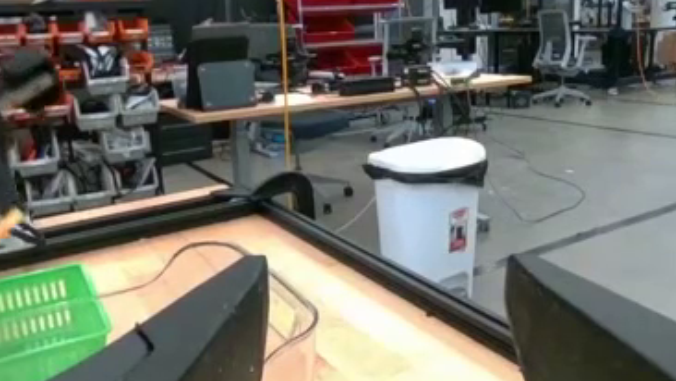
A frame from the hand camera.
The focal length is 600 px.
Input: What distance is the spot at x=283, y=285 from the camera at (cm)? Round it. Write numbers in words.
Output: sixty centimetres
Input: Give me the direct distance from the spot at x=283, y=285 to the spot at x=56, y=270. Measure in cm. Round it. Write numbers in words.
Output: twenty-one centimetres
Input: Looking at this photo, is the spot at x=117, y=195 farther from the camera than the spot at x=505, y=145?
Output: no
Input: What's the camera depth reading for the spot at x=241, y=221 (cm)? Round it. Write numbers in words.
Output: eighty centimetres
